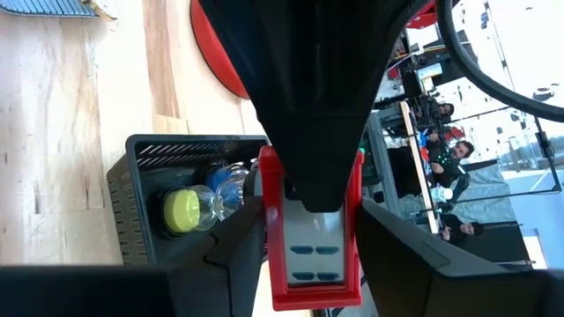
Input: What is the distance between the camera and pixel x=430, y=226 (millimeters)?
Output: 2663 mm
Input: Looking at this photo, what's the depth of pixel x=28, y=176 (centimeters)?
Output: 16.4 cm
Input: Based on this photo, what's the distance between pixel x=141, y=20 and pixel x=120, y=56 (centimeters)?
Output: 5.0 cm
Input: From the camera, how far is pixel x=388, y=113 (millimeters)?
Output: 3191 mm
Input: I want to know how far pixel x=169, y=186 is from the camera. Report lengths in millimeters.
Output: 243 mm
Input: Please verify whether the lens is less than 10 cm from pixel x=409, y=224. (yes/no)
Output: Yes
